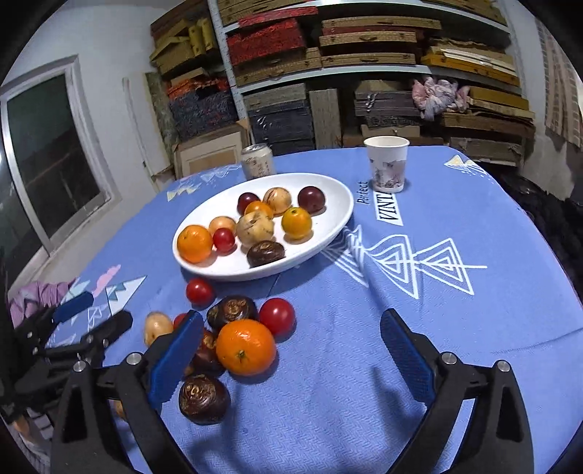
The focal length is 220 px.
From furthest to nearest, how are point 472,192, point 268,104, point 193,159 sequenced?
1. point 193,159
2. point 268,104
3. point 472,192

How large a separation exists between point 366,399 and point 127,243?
0.53m

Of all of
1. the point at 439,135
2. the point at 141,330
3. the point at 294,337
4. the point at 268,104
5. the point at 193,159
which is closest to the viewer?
the point at 294,337

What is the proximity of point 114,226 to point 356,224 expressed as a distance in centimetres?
145.7

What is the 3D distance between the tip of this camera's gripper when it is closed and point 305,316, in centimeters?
7.3

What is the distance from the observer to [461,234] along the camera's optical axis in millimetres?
227

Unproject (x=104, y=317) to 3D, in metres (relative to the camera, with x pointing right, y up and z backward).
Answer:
(-0.287, -0.105, -0.241)

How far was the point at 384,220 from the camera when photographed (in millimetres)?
278

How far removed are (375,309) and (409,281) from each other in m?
0.05

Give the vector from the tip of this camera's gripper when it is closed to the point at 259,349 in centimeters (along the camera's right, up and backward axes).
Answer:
(-2.4, -3.4, -1.7)

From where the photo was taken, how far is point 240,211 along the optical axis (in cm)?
32.6

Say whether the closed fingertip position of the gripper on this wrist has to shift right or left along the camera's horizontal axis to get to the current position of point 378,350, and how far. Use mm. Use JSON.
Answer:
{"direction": "right", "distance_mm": 66}

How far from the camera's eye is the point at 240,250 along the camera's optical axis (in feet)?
0.93

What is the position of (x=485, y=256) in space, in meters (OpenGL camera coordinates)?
(0.224, -0.008, -0.190)

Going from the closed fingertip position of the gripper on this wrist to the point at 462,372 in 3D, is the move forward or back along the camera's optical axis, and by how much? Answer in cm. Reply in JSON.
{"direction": "back", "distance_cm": 7.4}

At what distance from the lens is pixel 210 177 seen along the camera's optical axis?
60.0 centimetres

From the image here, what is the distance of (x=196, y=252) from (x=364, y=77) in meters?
1.34

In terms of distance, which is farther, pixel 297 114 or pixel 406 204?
pixel 297 114

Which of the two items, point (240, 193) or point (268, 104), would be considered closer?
point (240, 193)

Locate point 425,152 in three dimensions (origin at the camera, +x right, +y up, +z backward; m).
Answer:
(0.327, 0.237, -0.446)

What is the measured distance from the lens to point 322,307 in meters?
0.20

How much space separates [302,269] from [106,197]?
150.8 centimetres

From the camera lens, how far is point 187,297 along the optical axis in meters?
0.22

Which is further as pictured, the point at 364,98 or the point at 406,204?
the point at 364,98

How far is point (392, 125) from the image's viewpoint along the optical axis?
104.7 cm

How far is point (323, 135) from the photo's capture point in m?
1.24

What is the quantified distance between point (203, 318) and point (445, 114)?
1.32 meters
